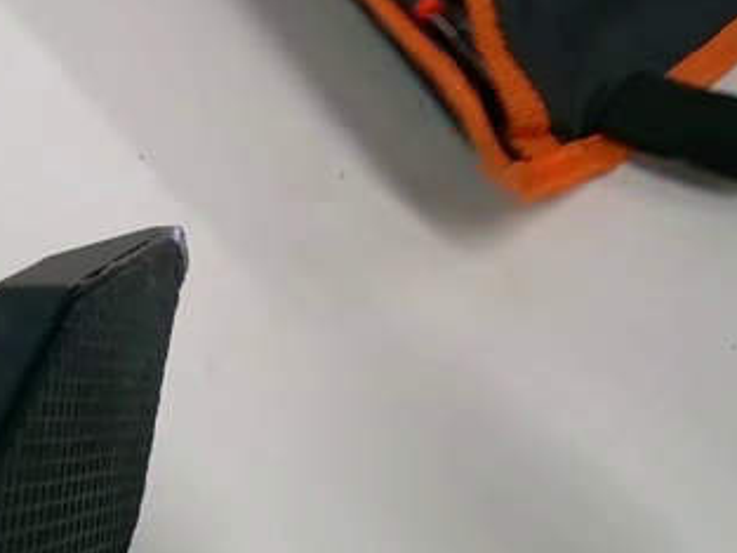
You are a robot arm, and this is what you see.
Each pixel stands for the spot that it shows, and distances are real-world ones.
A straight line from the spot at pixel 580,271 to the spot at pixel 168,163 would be 3.7 in long.
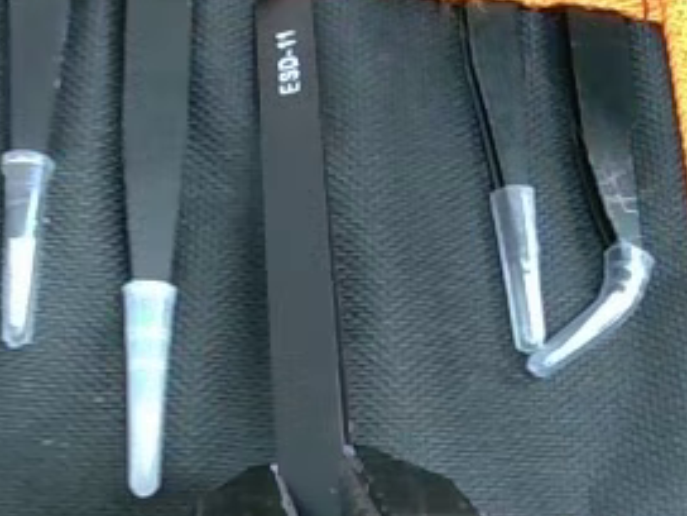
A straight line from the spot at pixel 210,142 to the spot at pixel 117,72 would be 0.6 in long.
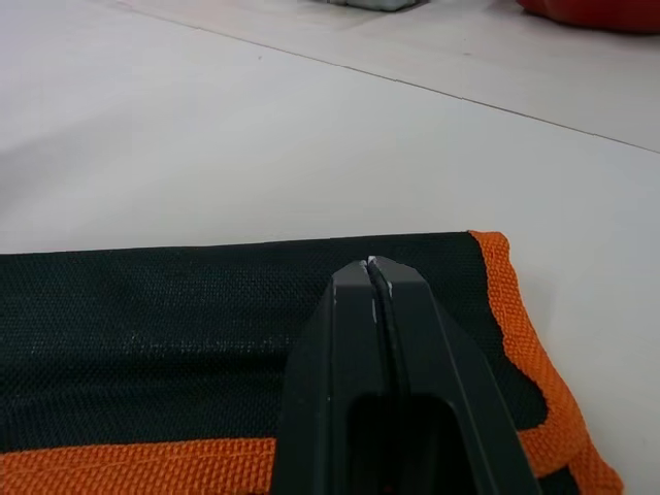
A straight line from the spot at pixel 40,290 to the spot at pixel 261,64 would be 8.4 in long.
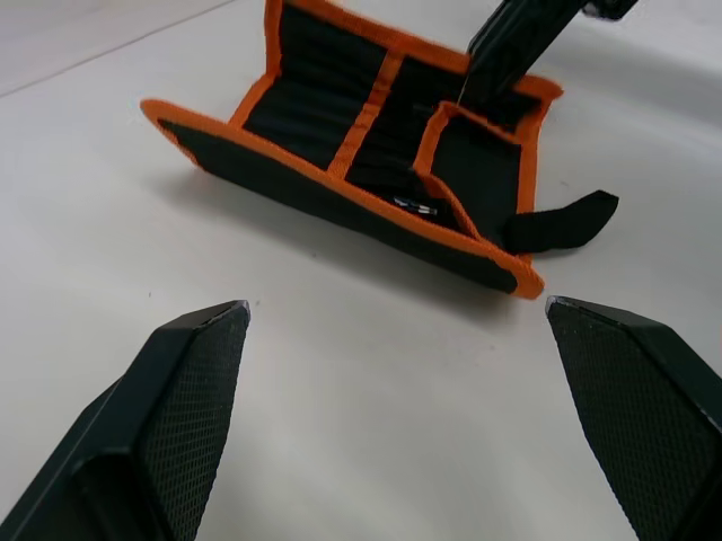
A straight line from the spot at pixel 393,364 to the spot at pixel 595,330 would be 3.8 in long.
